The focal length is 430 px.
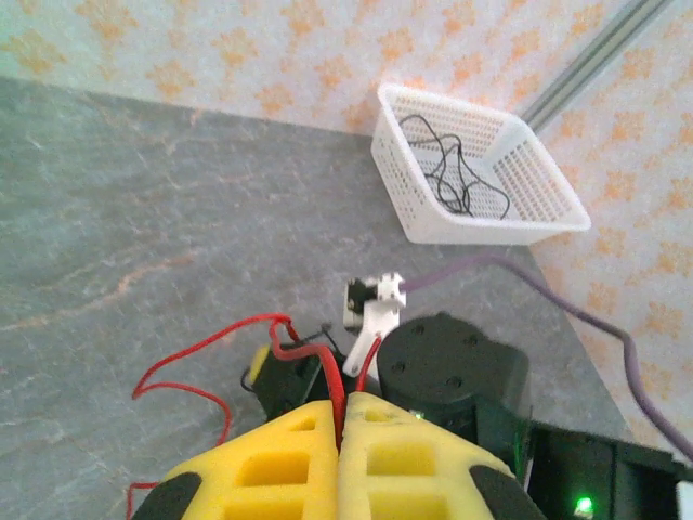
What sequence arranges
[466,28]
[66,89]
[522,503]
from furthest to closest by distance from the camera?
[466,28] > [66,89] > [522,503]

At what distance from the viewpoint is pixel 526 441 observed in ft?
0.73

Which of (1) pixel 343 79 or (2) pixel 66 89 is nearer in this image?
(2) pixel 66 89

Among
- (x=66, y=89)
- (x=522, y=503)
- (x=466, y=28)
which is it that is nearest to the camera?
(x=522, y=503)

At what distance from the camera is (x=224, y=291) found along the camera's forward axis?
455 mm

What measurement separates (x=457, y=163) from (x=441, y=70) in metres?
0.19

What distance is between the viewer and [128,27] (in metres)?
0.48

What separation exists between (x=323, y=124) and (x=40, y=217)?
41.8 cm

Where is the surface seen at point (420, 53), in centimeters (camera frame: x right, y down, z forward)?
(11.7, -30.6, 62.5)

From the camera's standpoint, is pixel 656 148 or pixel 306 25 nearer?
pixel 306 25

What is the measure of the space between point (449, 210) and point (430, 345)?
1.727 feet

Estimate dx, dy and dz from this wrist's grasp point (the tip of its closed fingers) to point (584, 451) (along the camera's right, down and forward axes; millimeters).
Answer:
(127, 65, 128)

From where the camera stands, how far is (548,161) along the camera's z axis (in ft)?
2.45

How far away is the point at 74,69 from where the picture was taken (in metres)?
0.50

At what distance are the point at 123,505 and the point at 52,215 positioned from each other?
0.915 feet

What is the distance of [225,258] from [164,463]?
0.21 meters

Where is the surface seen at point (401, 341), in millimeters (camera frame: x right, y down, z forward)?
(30, 41, 216)

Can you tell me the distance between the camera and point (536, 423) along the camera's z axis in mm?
251

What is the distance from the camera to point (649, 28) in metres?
0.65

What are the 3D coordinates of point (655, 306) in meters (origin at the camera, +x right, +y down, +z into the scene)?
(0.480, 0.069, 0.644)

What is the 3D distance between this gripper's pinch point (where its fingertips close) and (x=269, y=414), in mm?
228

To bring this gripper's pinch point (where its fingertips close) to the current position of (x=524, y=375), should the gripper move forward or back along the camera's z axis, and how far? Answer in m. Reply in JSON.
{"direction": "forward", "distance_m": 0.097}

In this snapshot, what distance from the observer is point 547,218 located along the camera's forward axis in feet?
2.41

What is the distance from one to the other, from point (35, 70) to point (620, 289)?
0.87 meters

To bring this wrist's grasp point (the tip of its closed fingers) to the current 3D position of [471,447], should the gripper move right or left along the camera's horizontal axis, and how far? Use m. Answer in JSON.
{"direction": "right", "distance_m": 0.020}

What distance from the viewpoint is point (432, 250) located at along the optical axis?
2.103 ft
